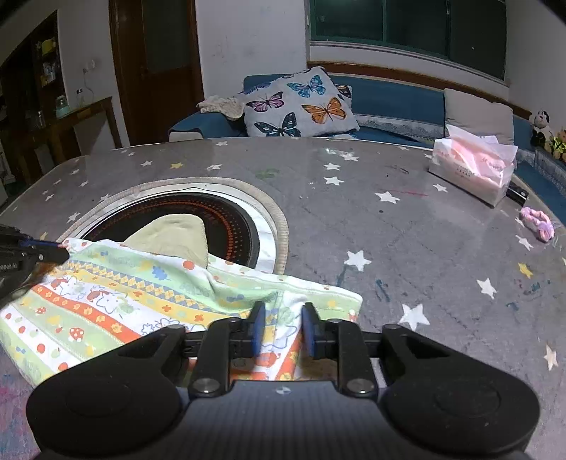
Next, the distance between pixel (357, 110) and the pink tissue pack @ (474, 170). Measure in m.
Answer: 1.460 m
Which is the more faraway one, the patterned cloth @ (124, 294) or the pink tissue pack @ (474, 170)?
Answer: The pink tissue pack
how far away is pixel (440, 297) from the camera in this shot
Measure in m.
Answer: 0.180 m
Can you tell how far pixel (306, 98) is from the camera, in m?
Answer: 1.301 m
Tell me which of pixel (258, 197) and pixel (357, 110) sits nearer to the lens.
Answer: Pixel (258, 197)
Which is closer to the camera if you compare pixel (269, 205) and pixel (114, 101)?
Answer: Pixel (269, 205)
